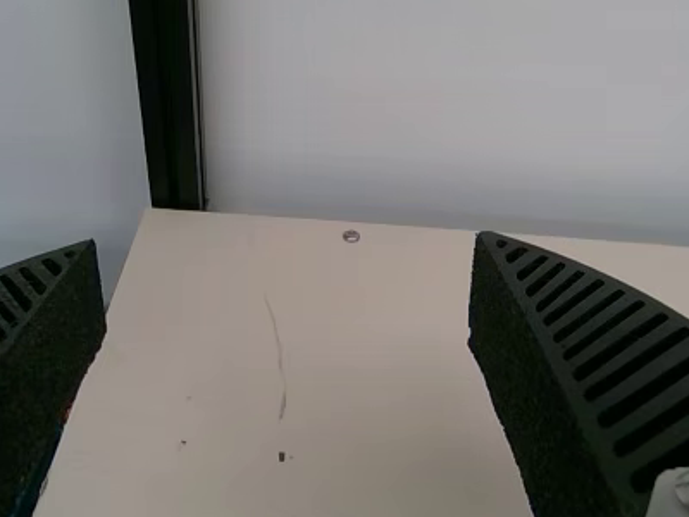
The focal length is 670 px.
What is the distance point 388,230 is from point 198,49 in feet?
0.670

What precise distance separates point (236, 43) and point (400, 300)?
0.745 feet

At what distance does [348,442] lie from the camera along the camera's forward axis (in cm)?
40.3

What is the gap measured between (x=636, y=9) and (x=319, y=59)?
23.4 centimetres

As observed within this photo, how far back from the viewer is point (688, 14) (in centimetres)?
48.7

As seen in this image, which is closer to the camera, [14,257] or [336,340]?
[336,340]

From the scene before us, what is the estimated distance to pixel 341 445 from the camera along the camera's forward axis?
0.401 metres

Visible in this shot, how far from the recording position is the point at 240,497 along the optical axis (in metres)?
0.371

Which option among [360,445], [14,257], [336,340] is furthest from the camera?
[14,257]

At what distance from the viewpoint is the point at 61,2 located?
1.574 ft

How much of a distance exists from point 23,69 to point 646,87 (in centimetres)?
48.8

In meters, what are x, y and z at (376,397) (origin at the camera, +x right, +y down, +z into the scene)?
(0.020, 0.088, 0.429)

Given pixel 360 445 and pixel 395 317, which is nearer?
pixel 360 445

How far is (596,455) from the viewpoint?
0.081m

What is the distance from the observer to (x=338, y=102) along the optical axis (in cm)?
53.3

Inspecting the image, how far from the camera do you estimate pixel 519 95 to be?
20.90 inches

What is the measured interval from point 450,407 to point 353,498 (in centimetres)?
9.0

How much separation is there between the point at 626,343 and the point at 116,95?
20.02 inches

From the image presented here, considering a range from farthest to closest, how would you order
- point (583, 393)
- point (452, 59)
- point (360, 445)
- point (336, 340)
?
point (452, 59) > point (336, 340) > point (360, 445) > point (583, 393)

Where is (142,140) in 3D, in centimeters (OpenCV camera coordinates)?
(-17.0, -9.9, 55.9)

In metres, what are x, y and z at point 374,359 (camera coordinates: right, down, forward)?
(0.020, 0.067, 0.451)

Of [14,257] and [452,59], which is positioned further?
[14,257]

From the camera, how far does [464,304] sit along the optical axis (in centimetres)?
49.6
